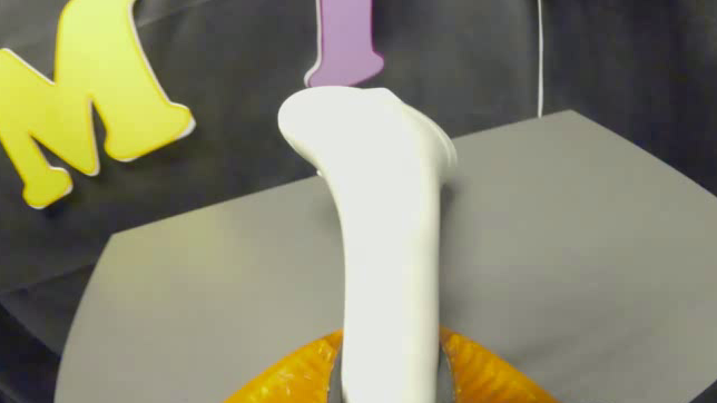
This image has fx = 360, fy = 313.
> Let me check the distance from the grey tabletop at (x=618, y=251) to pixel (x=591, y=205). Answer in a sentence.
The 3D distance between the grey tabletop at (x=618, y=251) and pixel (x=591, y=205) comes to 1.9 in.
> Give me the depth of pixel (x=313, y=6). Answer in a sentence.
Relative to the camera, pixel (x=313, y=6) sits at a depth of 18.5 in.
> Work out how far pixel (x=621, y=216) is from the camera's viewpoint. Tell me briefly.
The distance from the camera to pixel (x=621, y=216) is 7.3 in.
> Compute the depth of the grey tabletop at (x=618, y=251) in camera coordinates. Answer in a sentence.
From the lens, the grey tabletop at (x=618, y=251) is about 6.4 in away.
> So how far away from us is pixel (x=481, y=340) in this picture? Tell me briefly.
Pixel (x=481, y=340) has a depth from the camera of 5.7 in.
